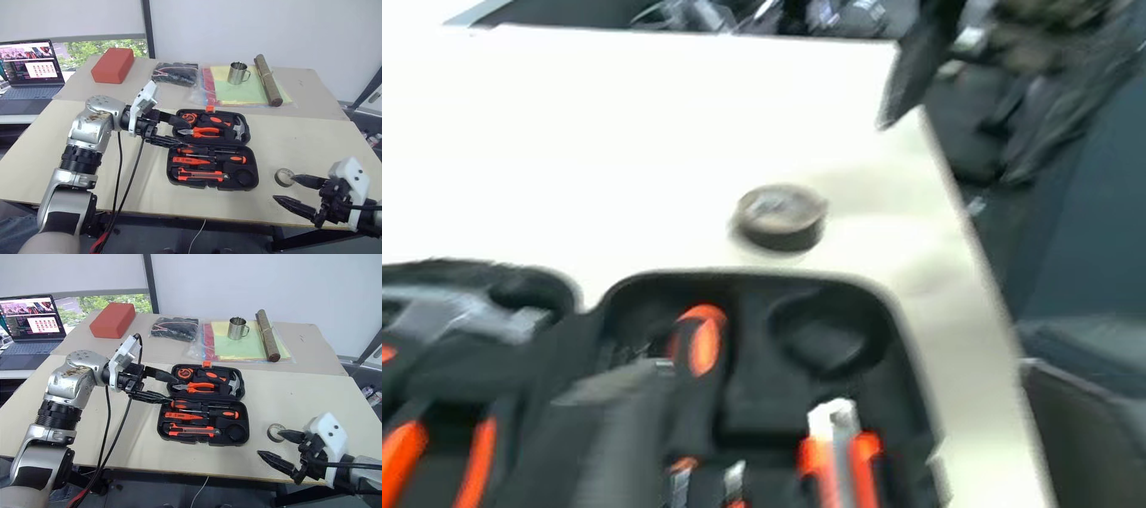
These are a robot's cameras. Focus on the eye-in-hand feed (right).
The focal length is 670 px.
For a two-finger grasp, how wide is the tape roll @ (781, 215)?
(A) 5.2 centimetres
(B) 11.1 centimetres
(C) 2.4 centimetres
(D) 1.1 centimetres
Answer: A
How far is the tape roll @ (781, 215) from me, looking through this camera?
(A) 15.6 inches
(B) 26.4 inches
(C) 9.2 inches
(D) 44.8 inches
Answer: A
